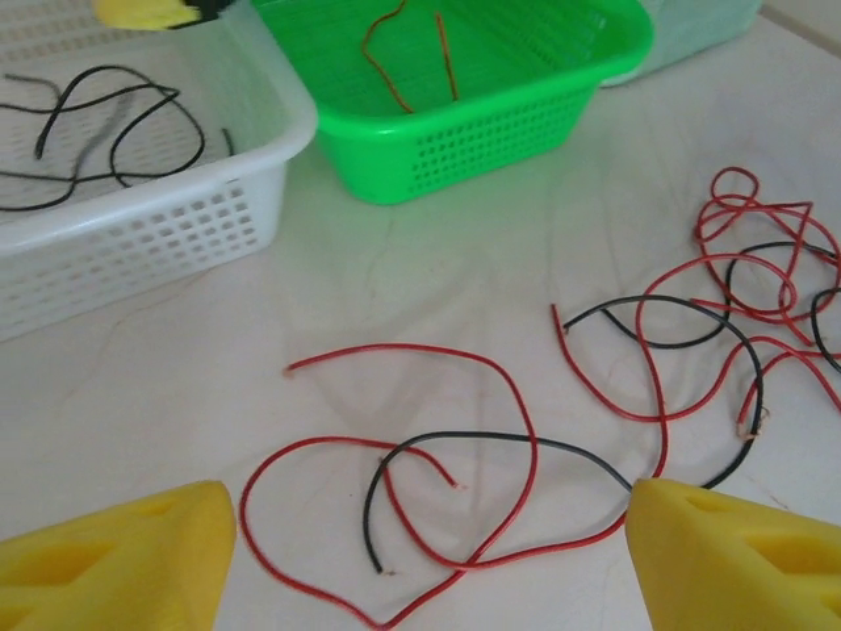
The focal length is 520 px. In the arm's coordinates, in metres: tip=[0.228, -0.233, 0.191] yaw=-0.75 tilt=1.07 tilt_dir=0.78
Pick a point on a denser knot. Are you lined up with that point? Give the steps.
Denser knot: pixel (736, 291)
Spot straight below the gripper: (405, 613)
Offset right in the image ~ 0.224 m
Offset up in the image ~ 0.189 m
Image right, in the arm's axes = (cos(yaw), sin(yaw)) = (cos(-0.75), sin(-0.75)) = (0.732, -0.682)
Image up, in the arm's axes = (-sin(yaw), cos(yaw)) = (0.682, 0.732)
Move = offset right * image right + offset up * image up = 0.224 * (0.732, -0.682) + 0.189 * (0.682, 0.732) = (0.293, -0.014) m
Target = tip + move = (0.228, -0.233) + (0.293, -0.014) = (0.521, -0.247) m
Distance to move = sqrt(0.293**2 + (-0.014)**2) = 0.293 m
Lined up (within 0.02 m)? 0.293 >= 0.02, so no
